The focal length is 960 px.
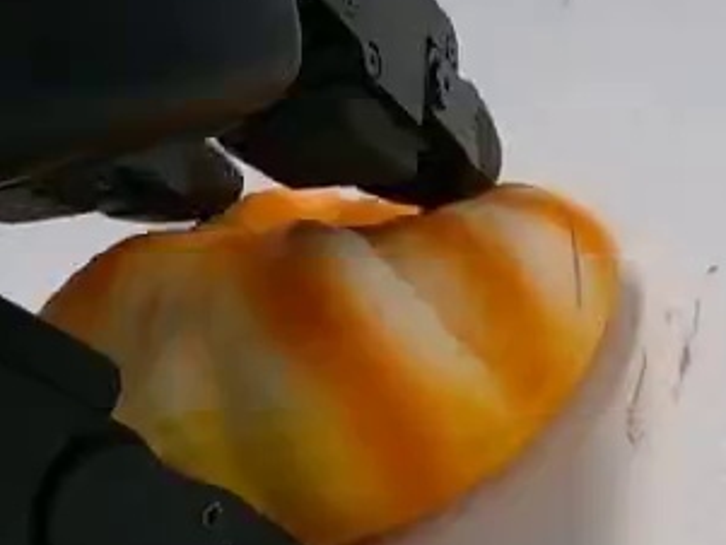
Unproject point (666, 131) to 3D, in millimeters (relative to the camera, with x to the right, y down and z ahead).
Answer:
(56, -26, 182)

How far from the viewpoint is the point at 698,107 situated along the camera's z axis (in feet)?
0.60

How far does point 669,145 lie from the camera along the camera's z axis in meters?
0.18

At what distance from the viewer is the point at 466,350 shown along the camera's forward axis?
0.13 metres

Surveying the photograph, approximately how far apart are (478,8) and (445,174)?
0.516ft

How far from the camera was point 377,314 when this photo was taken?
5.05 inches

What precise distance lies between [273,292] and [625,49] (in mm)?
123

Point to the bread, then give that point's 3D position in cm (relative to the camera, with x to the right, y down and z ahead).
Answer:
[338,358], at (-0.3, 1.2, 12.6)

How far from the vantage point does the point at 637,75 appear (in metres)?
0.20

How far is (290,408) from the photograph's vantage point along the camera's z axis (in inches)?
4.92

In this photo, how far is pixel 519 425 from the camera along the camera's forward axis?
0.437 ft

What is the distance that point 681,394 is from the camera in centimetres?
13.0

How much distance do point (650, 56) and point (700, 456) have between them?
0.11m

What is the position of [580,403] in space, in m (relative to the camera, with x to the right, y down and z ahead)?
(0.031, 0.019, 0.139)
